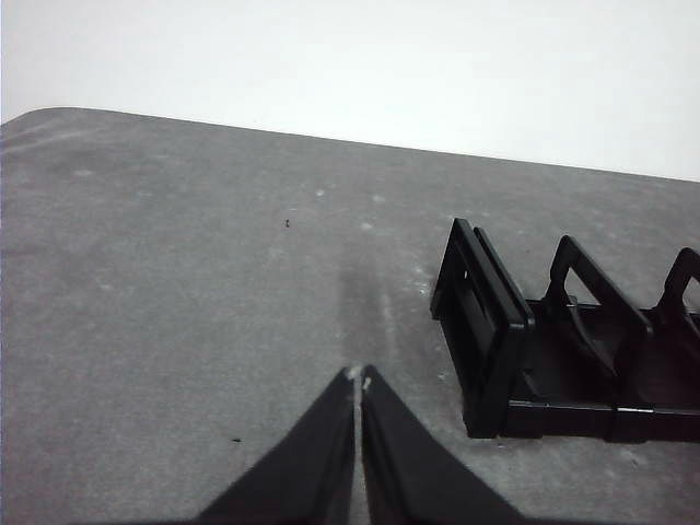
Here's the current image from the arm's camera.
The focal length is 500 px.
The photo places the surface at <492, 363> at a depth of 259 mm.
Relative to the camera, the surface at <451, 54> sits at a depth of 672 mm.
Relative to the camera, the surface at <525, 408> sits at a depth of 276 mm.
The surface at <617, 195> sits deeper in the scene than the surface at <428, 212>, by 136 mm.
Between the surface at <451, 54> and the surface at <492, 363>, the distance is 534 mm.
